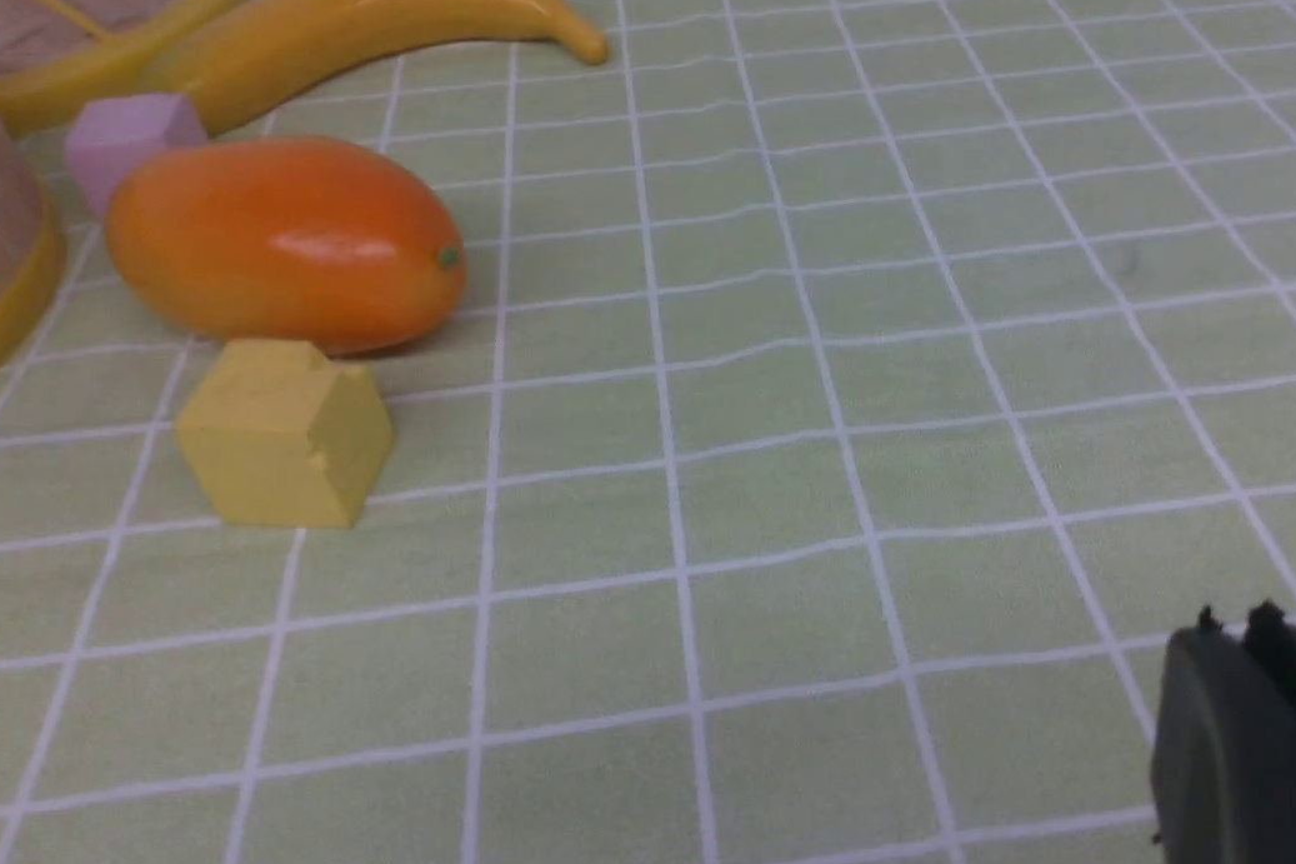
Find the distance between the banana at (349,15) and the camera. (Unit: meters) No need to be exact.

0.47 meters

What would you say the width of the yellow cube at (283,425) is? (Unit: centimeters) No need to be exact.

5 centimeters

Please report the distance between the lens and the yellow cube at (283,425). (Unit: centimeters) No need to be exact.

28 centimeters

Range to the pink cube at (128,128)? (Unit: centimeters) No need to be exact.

39 centimeters

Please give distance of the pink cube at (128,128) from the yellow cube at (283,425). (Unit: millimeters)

181 millimeters

